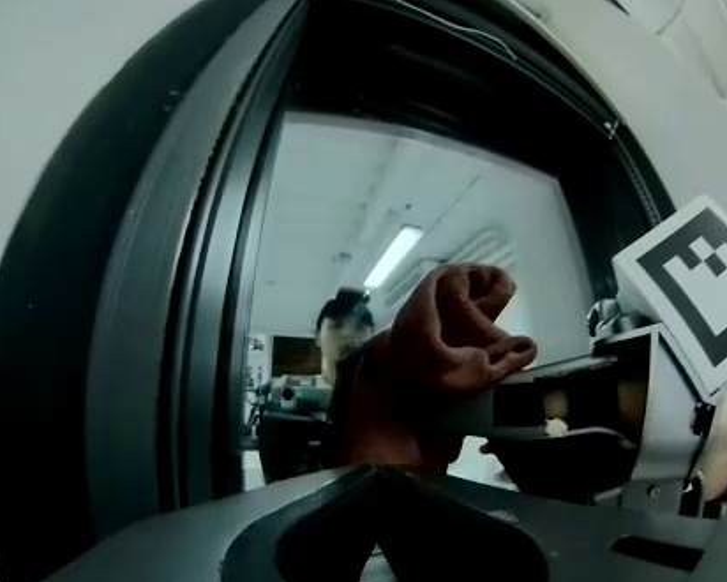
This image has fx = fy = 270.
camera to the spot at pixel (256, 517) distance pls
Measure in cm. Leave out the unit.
5.4

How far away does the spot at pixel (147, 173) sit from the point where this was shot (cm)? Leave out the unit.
9.9

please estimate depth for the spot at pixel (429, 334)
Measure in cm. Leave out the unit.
11.0

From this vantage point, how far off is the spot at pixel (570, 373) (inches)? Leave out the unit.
3.5

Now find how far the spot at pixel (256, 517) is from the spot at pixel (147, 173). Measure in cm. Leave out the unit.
14.1

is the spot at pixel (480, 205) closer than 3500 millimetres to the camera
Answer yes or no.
Yes

